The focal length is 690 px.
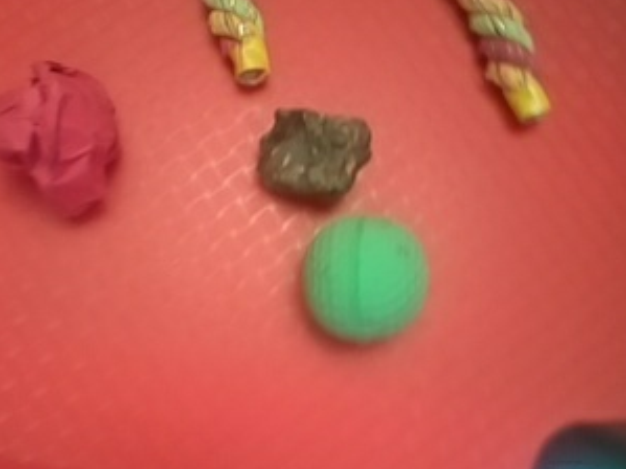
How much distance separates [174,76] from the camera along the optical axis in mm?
249

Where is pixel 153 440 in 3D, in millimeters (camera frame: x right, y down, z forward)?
(-53, 69, 225)

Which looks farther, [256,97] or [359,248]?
[256,97]

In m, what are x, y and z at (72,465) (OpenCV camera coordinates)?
(-0.080, 0.077, 0.221)

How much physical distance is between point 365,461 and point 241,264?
3.11 inches

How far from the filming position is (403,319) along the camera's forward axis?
21.0 centimetres

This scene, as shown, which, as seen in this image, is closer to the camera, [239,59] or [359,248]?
[359,248]

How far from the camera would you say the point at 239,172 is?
244 mm

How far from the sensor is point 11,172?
0.238 m

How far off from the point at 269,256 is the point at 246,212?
1.7 centimetres

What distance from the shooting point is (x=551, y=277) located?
0.248 m

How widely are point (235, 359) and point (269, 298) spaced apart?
24 mm

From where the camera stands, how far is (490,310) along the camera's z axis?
0.243 metres

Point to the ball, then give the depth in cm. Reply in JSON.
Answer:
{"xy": [367, 279], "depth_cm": 20.6}

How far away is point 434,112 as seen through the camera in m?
0.255

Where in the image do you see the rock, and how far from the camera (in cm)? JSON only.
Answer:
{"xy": [315, 155], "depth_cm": 22.3}

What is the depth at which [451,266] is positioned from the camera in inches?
9.64

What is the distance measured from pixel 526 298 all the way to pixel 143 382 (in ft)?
0.447
